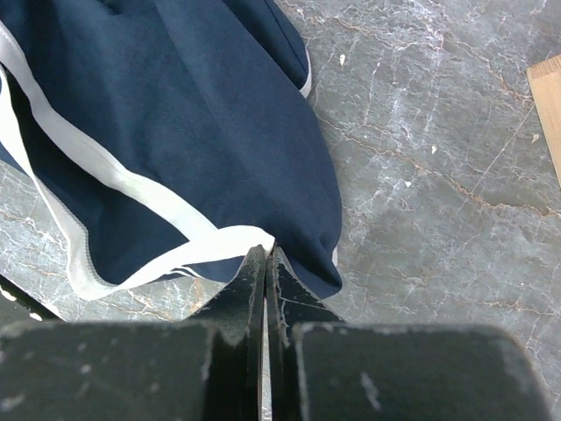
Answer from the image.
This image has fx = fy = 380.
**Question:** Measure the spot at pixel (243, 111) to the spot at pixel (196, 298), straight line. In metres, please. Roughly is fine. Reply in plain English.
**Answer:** Somewhere around 0.11 metres.

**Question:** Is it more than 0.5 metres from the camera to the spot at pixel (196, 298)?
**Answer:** no

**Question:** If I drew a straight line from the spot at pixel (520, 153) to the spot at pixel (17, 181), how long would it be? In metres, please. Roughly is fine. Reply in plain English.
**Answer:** About 0.29 metres.

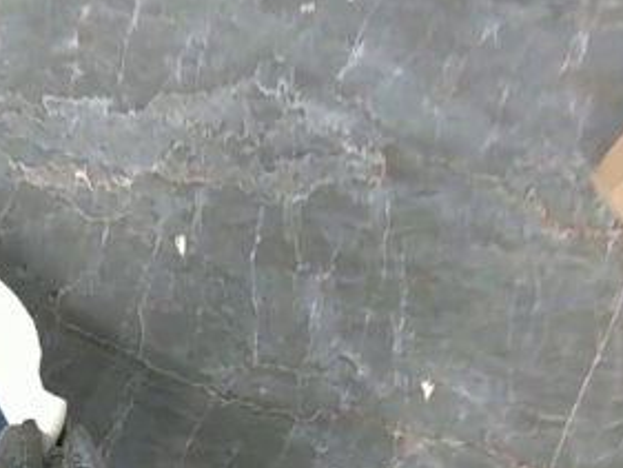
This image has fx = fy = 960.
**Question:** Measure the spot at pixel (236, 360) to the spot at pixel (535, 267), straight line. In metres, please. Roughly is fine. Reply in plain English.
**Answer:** Somewhere around 0.08 metres.

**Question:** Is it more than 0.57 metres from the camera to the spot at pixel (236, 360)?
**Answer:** no

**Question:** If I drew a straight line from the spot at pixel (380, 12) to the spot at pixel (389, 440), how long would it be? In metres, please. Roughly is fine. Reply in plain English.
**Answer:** About 0.12 metres.

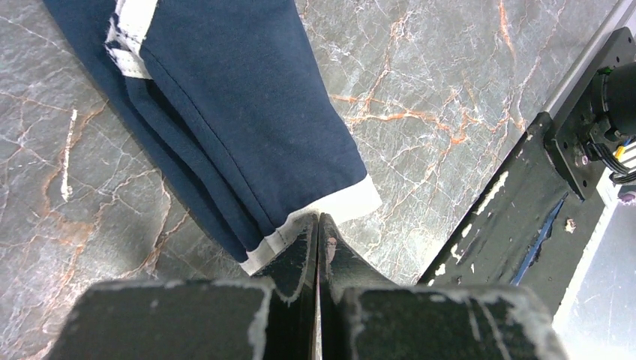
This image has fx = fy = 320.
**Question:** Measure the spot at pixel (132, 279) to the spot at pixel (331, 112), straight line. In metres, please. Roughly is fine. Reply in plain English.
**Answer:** Somewhere around 0.11 metres.

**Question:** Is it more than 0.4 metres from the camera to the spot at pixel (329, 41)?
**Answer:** no

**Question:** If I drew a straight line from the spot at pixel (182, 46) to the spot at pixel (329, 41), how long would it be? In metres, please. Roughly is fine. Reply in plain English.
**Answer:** About 0.08 metres.

